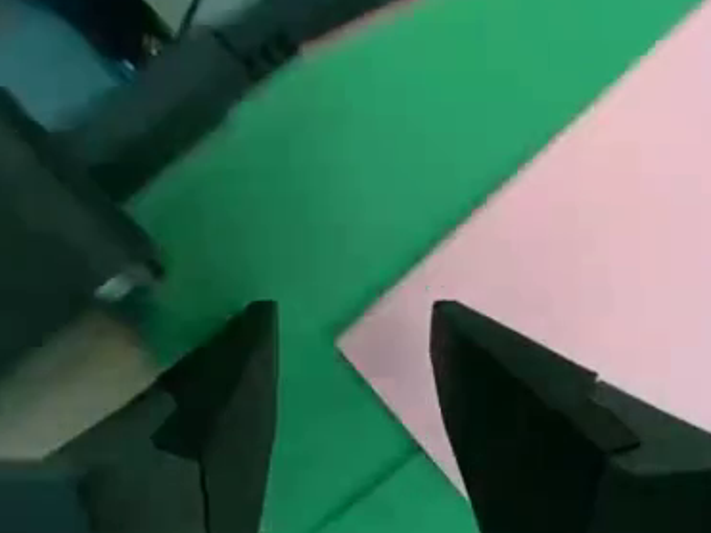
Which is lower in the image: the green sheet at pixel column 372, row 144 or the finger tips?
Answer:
the finger tips
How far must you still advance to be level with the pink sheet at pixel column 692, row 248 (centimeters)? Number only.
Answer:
3.5
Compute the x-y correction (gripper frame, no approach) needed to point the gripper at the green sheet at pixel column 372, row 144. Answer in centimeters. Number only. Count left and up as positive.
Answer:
-0.4, 2.8
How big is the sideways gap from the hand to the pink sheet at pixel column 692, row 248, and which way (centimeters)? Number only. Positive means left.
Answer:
-7.8
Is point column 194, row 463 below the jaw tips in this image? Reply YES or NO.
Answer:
YES
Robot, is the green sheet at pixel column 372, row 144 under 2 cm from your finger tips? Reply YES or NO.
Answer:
NO
